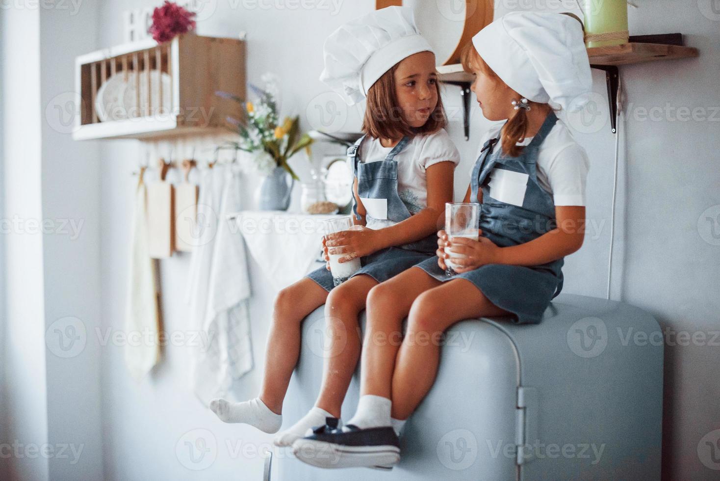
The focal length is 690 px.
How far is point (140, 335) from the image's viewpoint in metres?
2.54

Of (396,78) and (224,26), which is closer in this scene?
(396,78)

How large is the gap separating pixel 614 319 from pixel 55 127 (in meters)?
2.22

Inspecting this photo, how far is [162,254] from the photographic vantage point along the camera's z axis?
2.44 metres

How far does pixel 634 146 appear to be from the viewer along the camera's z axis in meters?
1.29

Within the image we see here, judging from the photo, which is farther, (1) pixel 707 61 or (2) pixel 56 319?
(2) pixel 56 319

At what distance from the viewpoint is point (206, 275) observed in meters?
2.09

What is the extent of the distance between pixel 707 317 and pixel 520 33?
23.3 inches

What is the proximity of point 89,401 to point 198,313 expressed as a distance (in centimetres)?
105

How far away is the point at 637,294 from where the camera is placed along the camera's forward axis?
130 cm

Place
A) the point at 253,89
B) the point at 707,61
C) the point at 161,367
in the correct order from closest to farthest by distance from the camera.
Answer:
the point at 707,61 < the point at 253,89 < the point at 161,367

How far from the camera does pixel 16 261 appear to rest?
8.95 feet

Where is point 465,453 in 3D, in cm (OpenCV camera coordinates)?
(15, 30, 97)

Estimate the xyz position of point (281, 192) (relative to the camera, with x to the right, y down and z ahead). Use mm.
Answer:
(-213, -130, 1888)

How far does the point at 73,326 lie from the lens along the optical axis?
272cm

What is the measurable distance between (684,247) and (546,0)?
0.56 meters

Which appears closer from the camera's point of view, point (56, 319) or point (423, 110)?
point (423, 110)

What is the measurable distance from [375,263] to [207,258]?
993 mm

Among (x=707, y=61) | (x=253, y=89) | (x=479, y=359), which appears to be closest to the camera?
(x=479, y=359)

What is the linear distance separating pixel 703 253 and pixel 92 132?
190 cm

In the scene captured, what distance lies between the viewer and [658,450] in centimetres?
120

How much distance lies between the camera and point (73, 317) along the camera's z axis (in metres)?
2.72

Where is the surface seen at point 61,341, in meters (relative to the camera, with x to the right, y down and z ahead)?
(-1.15, 0.39, 2.66)
